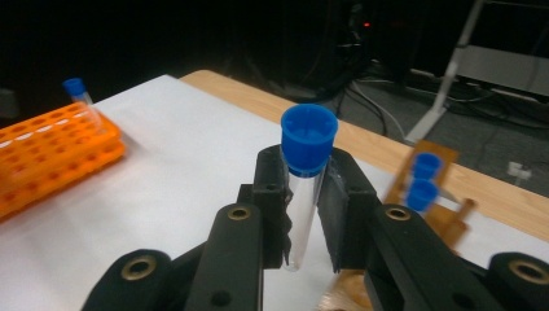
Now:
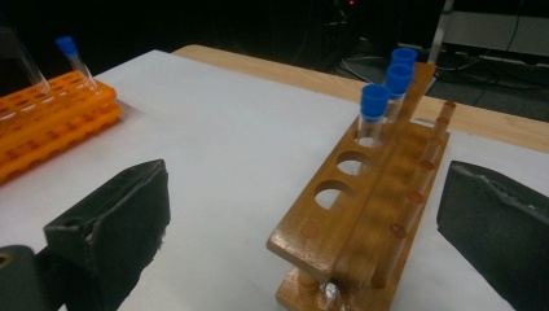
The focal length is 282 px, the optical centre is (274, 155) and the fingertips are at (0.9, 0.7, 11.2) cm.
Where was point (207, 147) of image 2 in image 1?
[210, 201]
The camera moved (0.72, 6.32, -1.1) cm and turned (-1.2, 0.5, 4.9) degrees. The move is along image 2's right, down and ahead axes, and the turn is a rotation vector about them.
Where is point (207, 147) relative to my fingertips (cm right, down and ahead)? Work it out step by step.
Match in image 1: (210, 201)
Lens distortion: small
Without the rotation = (210, 201) rotated by (1.2, -0.5, -4.9) degrees = (212, 200)
Disparity in y = 200 - 147 = 53 px
Pixels from centre = 200 - 155 = 45 px
Depth = (focal length * move down - pixels from centre * move ahead) / disparity = (282 * 6.32 - 45 * (-1.1)) / 53 = (1782.24 - (-49.5)) / 53 = 1831.74 / 53 = 34.6 cm
Right of the camera = (x - centre x) * depth / focal length = (207 - 274) * 34.6 / 282 = -8.2 cm
Down from the camera = (y - centre y) * depth / focal length = (147 - 155) * 34.6 / 282 = -1.0 cm
From the fingertips = (right, down, depth) - fingertips = (-8.2, -1.0, 34.6) - (0.9, 0.7, 11.2) = (-9.1, -1.7, 23.4) cm
Between the fingers? no
